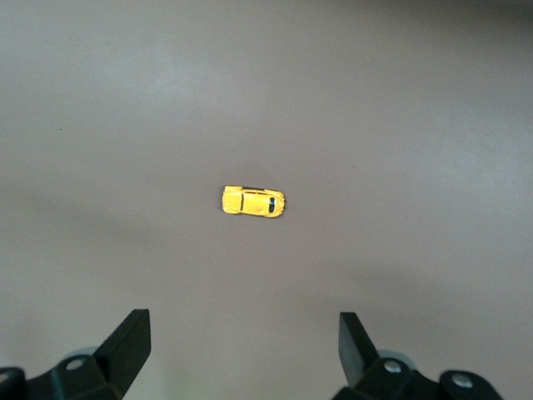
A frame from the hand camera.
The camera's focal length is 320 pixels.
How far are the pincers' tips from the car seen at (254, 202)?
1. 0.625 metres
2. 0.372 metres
2

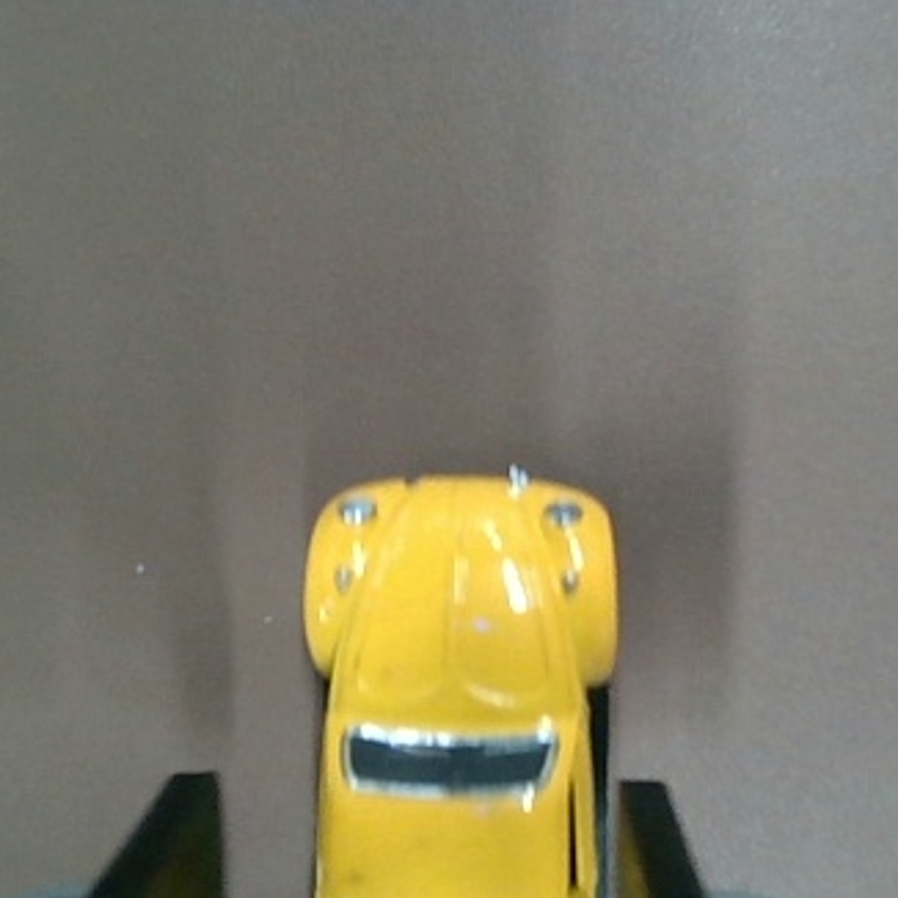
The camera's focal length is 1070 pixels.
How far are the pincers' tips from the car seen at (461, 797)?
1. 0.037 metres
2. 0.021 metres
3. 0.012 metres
1

